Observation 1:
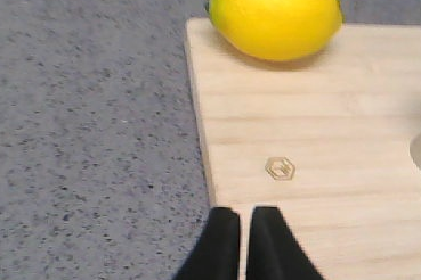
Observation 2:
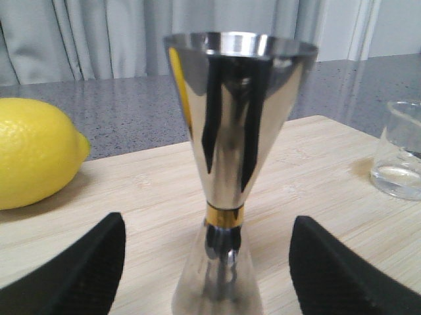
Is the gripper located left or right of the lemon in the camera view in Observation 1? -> Left
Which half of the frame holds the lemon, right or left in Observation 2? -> Left
